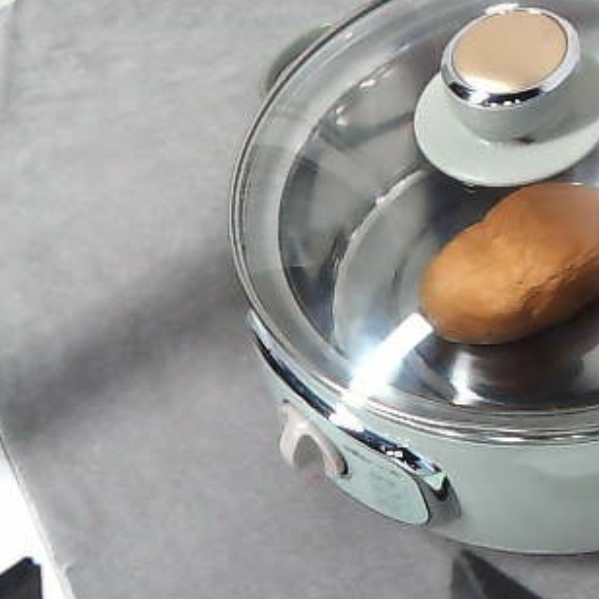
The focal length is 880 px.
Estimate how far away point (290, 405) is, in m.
0.368
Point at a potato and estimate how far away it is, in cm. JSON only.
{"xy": [549, 247], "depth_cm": 36.8}
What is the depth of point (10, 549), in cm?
49.4
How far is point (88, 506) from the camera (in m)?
0.493
